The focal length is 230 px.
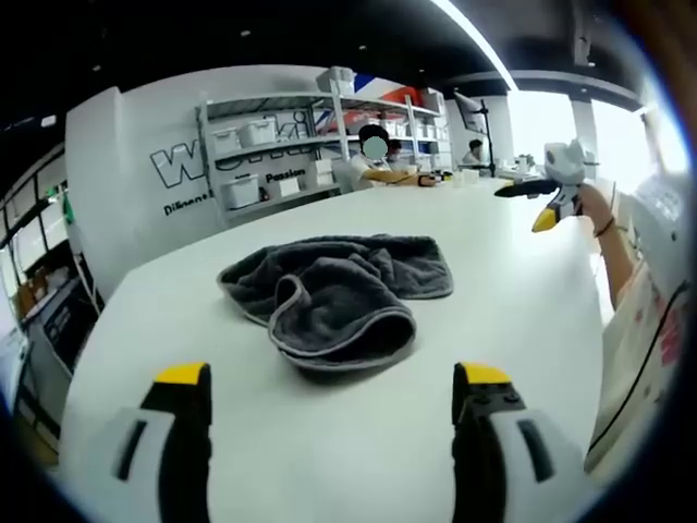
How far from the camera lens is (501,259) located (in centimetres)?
36.3

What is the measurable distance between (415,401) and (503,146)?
590.5 cm

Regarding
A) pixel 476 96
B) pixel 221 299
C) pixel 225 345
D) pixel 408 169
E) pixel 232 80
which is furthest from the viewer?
pixel 476 96

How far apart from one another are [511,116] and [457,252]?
573.7 centimetres

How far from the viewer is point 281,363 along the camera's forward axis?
235 millimetres

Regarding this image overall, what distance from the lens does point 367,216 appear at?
2.551 feet

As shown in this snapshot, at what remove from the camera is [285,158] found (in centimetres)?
257.8

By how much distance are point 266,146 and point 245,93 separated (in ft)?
3.38

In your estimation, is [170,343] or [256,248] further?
[256,248]

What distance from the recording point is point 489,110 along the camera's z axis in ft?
12.26

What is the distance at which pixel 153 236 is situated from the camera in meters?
1.73

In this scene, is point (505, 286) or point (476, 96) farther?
point (476, 96)

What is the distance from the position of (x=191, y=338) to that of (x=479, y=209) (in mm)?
886

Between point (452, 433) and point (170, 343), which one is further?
point (170, 343)

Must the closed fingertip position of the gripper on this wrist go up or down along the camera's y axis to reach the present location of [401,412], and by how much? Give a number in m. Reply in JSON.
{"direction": "down", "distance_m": 0.079}

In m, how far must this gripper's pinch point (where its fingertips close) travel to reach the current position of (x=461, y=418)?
0.08

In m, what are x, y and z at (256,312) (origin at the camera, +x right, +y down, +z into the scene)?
(-0.129, 0.076, 0.323)

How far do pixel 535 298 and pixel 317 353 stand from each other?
1.025ft

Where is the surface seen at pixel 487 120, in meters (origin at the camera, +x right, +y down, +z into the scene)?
(1.351, -1.312, 1.509)

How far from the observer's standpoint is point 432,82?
3472 mm

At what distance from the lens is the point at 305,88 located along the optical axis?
248.0 cm

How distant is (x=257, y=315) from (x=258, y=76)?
10.142 feet

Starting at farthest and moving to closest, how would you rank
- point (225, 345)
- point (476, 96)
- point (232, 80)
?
point (476, 96), point (232, 80), point (225, 345)

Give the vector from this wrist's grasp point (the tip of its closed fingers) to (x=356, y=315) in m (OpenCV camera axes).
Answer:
(0.019, 0.012, 0.136)

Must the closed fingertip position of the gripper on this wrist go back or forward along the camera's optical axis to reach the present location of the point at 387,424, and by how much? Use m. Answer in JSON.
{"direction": "forward", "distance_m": 0.028}

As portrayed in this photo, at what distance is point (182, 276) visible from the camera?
0.53 metres

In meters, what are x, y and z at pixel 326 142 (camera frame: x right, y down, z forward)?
(-0.197, -1.467, 2.550)
